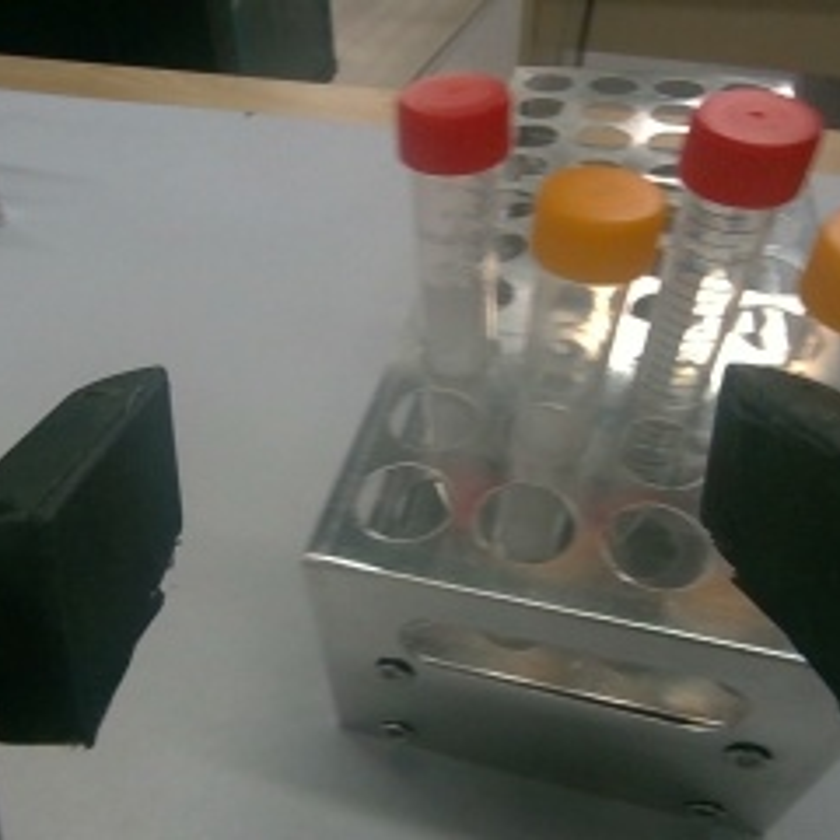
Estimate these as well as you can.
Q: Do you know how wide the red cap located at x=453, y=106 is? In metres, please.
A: About 0.019 metres, judging by the image.
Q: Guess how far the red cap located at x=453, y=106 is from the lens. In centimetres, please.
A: The depth is 13.1 centimetres.
